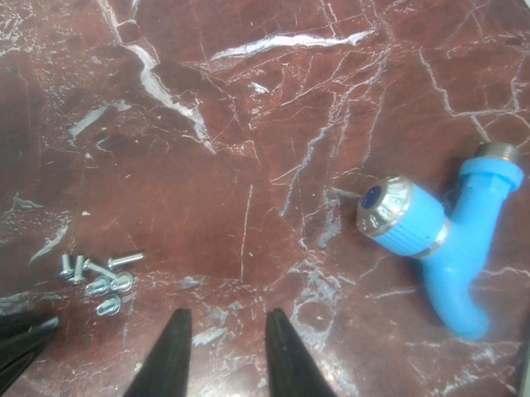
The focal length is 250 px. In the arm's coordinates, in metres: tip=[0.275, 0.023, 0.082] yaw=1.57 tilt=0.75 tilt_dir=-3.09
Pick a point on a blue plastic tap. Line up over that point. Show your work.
Blue plastic tap: at (418, 224)
Where the gripper would land: (233, 295)
Error right in the image ≈ 0.099 m
Error up in the image ≈ 0.039 m
Image right, in the arm's axes = (cos(yaw), sin(yaw)) = (cos(1.57), sin(1.57)) = (0.001, 1.000)
Image up, in the arm's axes = (-sin(yaw), cos(yaw)) = (-1.000, 0.001)
Move = error right × image right + error up × image up = 0.099 × (0.001, 1.000) + 0.039 × (-1.000, 0.001) = (-0.039, 0.099) m
New position = tip + move = (0.275, 0.023) + (-0.039, 0.099) = (0.236, 0.122) m
Distance to move = √((-0.039)² + 0.099²) = 0.106 m
Already lined up (within 0.02 m)? 0.106 ≥ 0.02, so no
